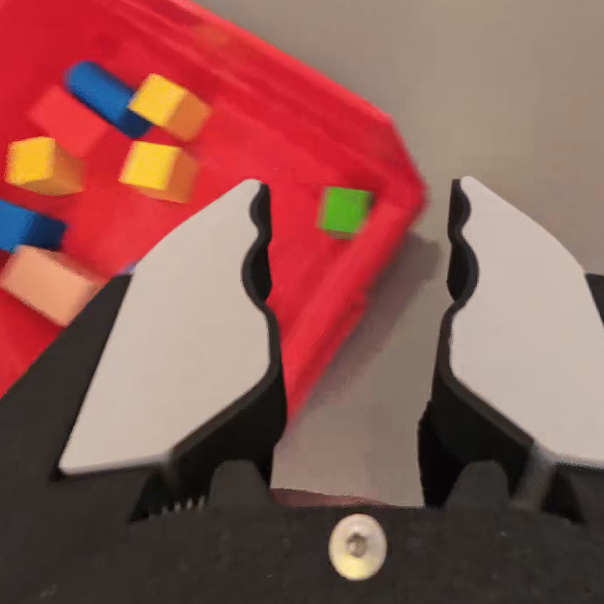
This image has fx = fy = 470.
(1) Please report how much more distance separates the camera from the spot at pixel (402, 389) than from the spot at pixel (68, 422). Measure in cm.
Solution: 19.1 cm
(2) Work out how far the green cube near (345, 208) is from the camera's viewpoint. Measure in cm.
Solution: 25.4 cm
(3) what is distance between the green cube near (345, 208) and the spot at pixel (68, 422)
Measure in cm.
Solution: 20.1 cm
